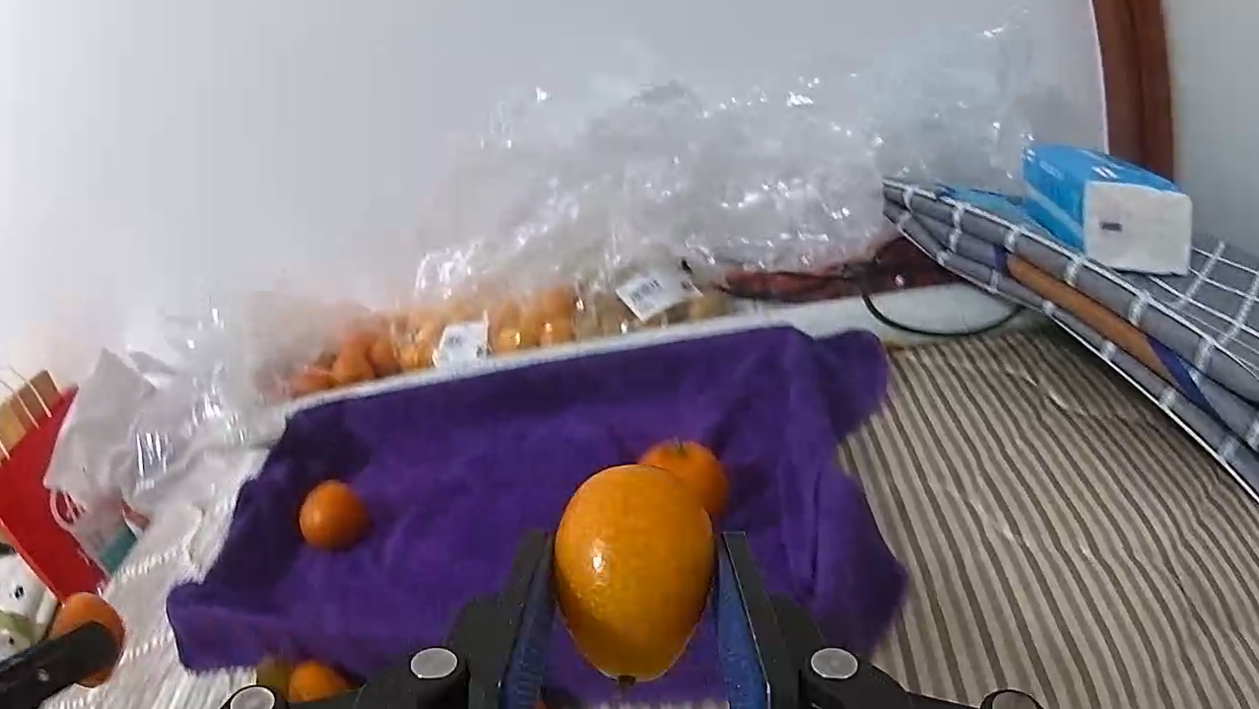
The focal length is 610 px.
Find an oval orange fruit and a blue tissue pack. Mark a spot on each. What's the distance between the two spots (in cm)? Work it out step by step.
Oval orange fruit: pixel (632, 572), depth: about 10.1 cm
Blue tissue pack: pixel (1105, 207), depth: about 27.8 cm
Offset across the image: about 32.5 cm
Depth offset = 27.8 - 10.1 = 17.7 cm
Total distance = sqrt(offset across the image^2 + depth offset^2) = sqrt(32.5^2 + 17.7^2) = 37.0 cm
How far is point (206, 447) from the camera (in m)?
0.383
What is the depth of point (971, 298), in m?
0.333
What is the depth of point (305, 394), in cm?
45.3
